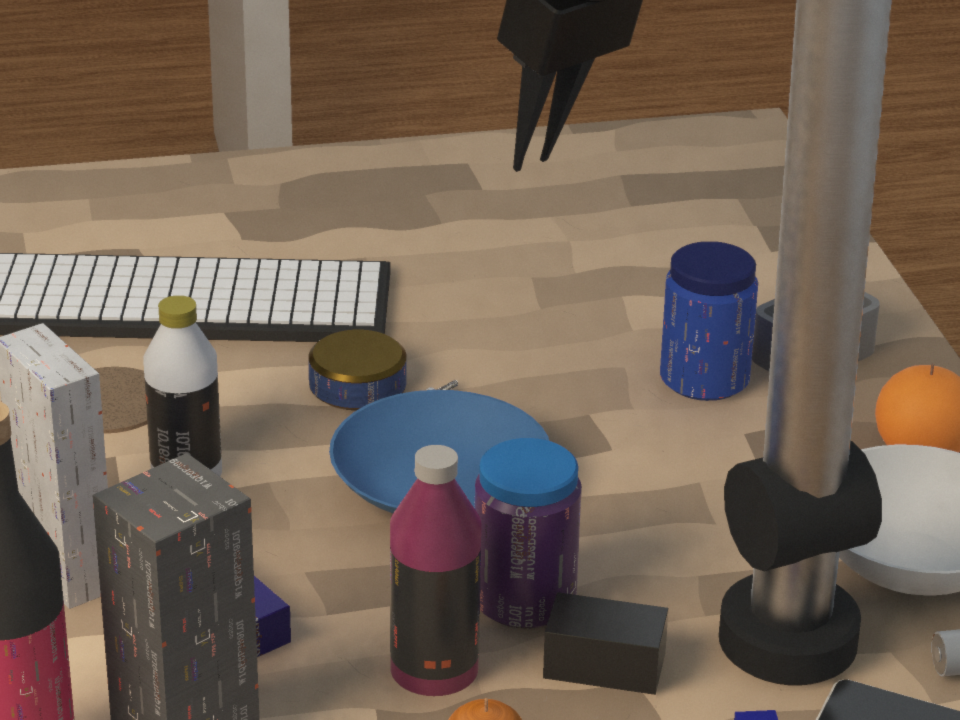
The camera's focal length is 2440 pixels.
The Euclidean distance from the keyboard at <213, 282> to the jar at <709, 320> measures 0.48 m.
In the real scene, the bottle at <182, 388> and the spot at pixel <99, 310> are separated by 0.29 m, point to point.
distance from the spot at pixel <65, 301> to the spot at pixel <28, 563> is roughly 0.68 m
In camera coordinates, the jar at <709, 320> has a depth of 2.07 m.
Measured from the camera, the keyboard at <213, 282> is 2.25 m away.
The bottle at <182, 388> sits 1.94 m from the camera.
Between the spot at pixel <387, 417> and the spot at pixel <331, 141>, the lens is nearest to the spot at pixel <387, 417>.
